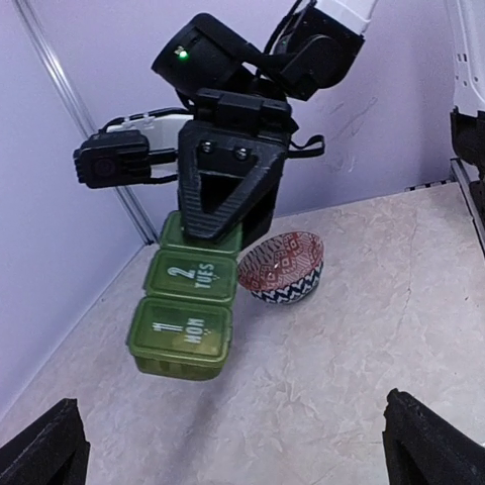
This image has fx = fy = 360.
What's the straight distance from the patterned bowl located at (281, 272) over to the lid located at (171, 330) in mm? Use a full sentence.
The 3D distance between the patterned bowl located at (281, 272) and the lid located at (171, 330) comes to 366 millimetres.
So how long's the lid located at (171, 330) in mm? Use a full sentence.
The longest measurement of the lid located at (171, 330) is around 41 millimetres.
